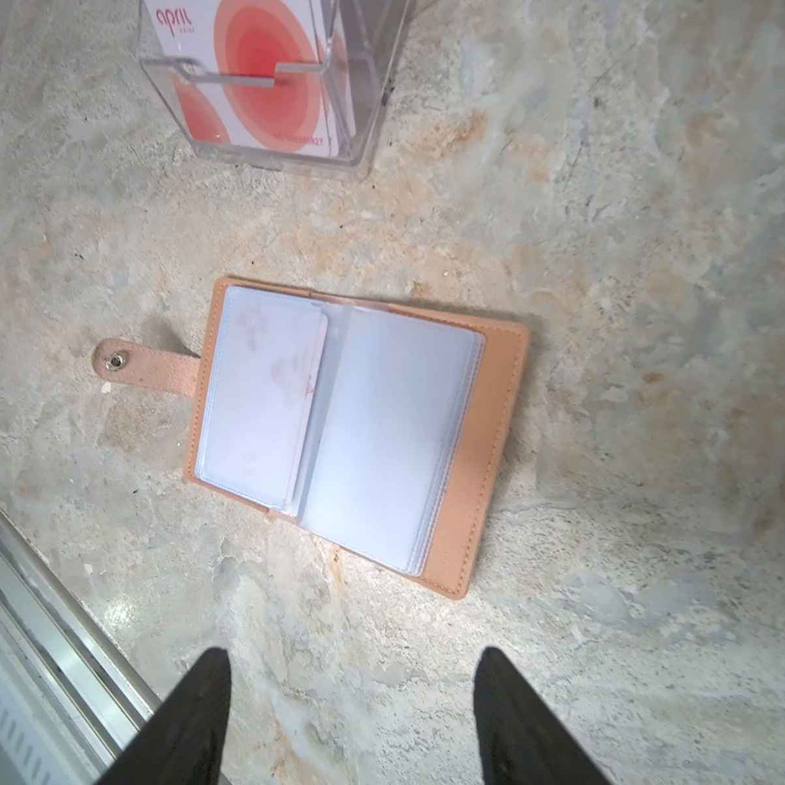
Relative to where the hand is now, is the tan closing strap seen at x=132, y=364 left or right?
Left.

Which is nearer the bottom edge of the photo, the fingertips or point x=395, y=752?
Point x=395, y=752.

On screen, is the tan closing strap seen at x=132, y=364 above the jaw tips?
Yes.

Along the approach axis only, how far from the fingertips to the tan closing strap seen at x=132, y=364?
Approximately 0.164 m.

